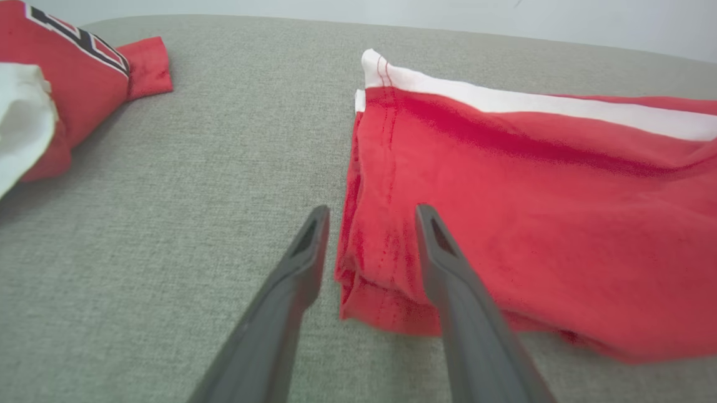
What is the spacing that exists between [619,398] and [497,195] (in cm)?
9.8

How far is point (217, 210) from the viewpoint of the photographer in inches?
5.87

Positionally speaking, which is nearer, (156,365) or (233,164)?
(156,365)

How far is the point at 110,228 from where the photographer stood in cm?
14.2

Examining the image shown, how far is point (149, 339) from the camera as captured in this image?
11.5cm

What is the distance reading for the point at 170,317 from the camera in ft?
0.394

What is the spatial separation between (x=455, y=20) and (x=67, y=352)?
0.599m

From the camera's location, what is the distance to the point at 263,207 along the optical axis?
0.151 m

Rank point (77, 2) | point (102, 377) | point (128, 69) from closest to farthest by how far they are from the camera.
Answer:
1. point (102, 377)
2. point (128, 69)
3. point (77, 2)

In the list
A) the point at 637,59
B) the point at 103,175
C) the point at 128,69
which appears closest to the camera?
the point at 103,175

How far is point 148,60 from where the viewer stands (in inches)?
8.50

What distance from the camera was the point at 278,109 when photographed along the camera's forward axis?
200 mm

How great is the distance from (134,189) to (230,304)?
8.5 centimetres

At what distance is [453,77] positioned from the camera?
0.779ft

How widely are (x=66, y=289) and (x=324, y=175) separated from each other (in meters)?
0.124

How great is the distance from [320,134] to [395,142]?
0.047 metres

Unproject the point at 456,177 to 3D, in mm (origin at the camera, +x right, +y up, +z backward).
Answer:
(53, 13, -160)

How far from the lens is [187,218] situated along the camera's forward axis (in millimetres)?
146

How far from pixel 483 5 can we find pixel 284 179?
50.5cm

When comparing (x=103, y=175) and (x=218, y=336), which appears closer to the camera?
(x=218, y=336)

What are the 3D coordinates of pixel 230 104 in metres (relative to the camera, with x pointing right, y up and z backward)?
(-0.085, 0.065, -0.201)

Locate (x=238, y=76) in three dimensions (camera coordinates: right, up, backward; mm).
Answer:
(-89, 93, -226)

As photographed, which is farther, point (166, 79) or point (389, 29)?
point (389, 29)
